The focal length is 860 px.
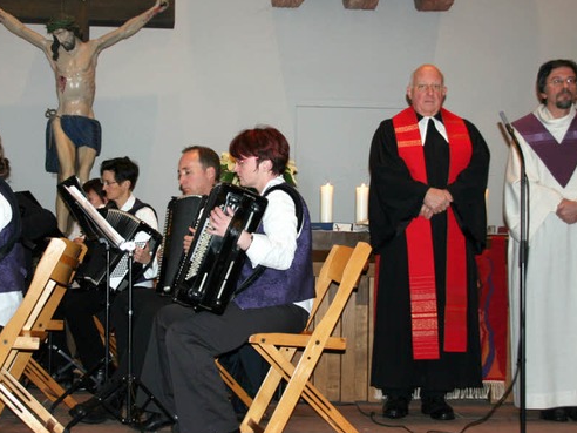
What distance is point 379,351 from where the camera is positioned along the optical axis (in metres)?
4.73

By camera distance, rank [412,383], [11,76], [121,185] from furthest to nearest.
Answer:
[11,76]
[121,185]
[412,383]

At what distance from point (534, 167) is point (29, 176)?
4.85 m

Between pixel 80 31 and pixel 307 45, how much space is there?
7.04 feet

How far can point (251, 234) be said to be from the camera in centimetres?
354

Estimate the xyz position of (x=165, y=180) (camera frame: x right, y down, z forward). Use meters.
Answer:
(-1.15, -0.34, 8.02)

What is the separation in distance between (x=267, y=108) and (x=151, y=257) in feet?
11.8

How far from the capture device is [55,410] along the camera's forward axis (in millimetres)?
4878

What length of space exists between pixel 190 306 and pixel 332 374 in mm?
1649

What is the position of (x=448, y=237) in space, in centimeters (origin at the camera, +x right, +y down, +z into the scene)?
(89, 12, 482)

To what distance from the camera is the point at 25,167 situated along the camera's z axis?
7.90 meters

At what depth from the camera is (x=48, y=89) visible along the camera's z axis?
794 centimetres

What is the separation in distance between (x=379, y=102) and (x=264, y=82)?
111cm

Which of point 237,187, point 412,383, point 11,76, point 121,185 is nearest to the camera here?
point 237,187

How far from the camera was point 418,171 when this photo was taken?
4.85m

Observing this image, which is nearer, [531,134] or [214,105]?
[531,134]

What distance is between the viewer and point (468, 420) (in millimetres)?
4630

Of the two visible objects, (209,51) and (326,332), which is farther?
(209,51)

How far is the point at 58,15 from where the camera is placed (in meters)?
7.39

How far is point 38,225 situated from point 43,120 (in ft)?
10.1

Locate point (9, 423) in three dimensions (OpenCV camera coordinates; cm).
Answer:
(-144, 107, 439)

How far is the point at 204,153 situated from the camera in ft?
16.2

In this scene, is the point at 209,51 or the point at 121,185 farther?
the point at 209,51
